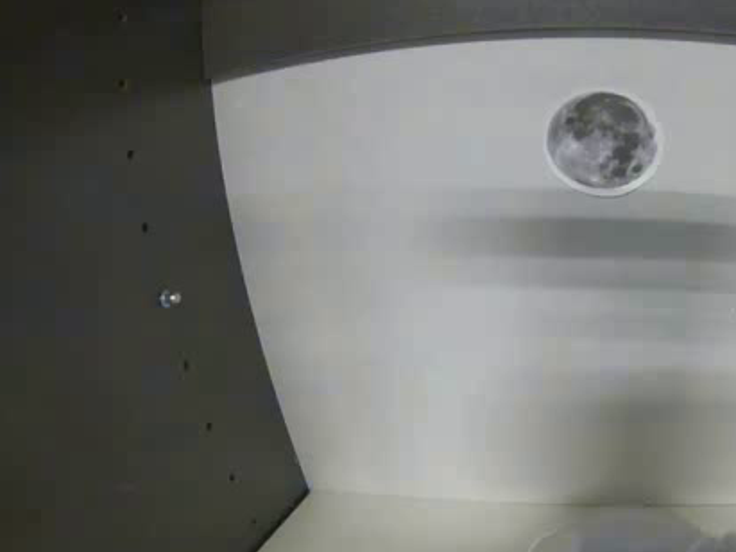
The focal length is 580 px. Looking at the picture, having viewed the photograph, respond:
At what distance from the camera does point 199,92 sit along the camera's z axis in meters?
0.242

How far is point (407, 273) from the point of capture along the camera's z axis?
24.5cm

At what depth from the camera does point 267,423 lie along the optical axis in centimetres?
28.8

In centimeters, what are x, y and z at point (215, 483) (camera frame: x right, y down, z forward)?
(-7.6, 10.2, 24.5)

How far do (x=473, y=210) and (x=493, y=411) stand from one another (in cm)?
11.1

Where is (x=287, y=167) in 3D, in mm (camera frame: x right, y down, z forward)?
(-36, -53, 242)

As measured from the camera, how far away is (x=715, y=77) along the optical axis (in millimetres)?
166

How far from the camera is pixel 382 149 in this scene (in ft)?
0.736

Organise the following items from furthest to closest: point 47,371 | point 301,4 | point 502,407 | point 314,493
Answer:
point 314,493, point 502,407, point 301,4, point 47,371

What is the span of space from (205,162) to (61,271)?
92 mm

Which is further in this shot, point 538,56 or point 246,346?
point 246,346

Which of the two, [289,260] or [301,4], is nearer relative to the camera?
[301,4]

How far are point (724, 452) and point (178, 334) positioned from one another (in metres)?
0.264

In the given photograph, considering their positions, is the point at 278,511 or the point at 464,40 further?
the point at 278,511

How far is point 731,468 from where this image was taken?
0.745 feet

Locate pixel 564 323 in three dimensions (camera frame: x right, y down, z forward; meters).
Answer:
(0.082, 0.022, 0.229)

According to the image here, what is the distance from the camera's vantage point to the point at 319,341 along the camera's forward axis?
0.276 meters

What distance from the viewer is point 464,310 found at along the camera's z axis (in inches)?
9.57

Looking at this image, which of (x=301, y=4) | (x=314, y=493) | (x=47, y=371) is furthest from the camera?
(x=314, y=493)

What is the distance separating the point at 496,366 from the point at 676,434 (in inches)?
3.77

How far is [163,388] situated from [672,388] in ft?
0.727

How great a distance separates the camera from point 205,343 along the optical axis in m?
0.254

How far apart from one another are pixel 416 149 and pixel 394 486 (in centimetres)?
19.8
